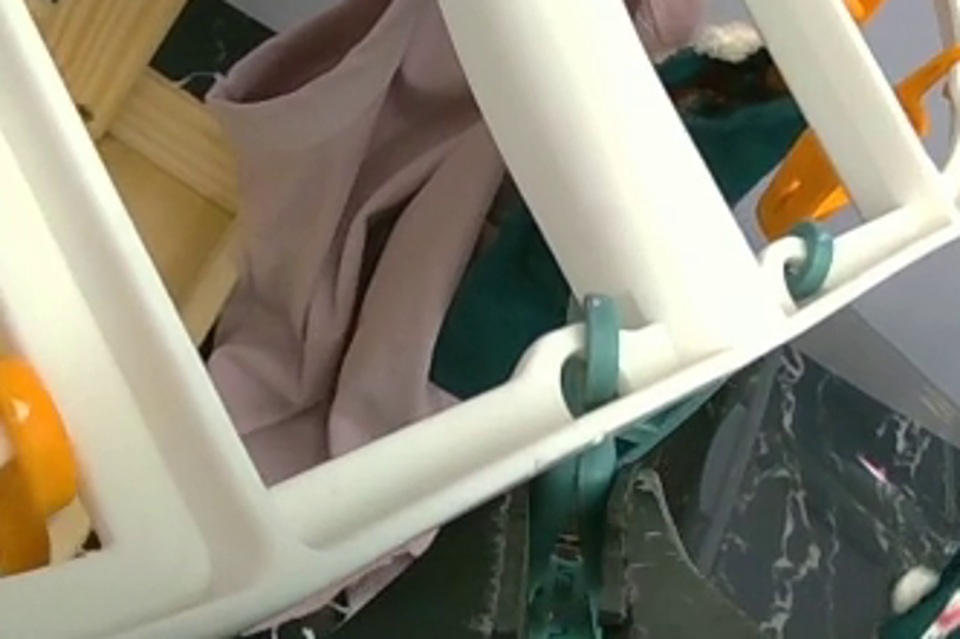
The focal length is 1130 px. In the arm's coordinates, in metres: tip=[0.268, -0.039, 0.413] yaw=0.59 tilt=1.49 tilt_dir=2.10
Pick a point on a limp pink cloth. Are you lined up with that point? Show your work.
Limp pink cloth: pixel (368, 163)
Going straight down, the gripper lands at: (574, 500)
Error right in the picture ≈ 0.048 m, ignoring height (the point only appears left of the landing spot because of the viewpoint)
Error up in the picture ≈ 0.266 m
Picture right, in the arm's axes = (cos(yaw), sin(yaw)) = (cos(0.59), sin(0.59)) = (0.831, 0.556)
Picture up, in the arm's axes = (-sin(yaw), cos(yaw)) = (-0.556, 0.831)
Move = error right * picture right + error up * picture up = 0.048 * (0.831, 0.556) + 0.266 * (-0.556, 0.831) = (-0.108, 0.248) m
Target = tip + move = (0.268, -0.039) + (-0.108, 0.248) = (0.160, 0.209) m
Distance to move = sqrt((-0.108)^2 + 0.248^2) = 0.270 m
Lined up (within 0.02 m)? 0.270 >= 0.02, so no
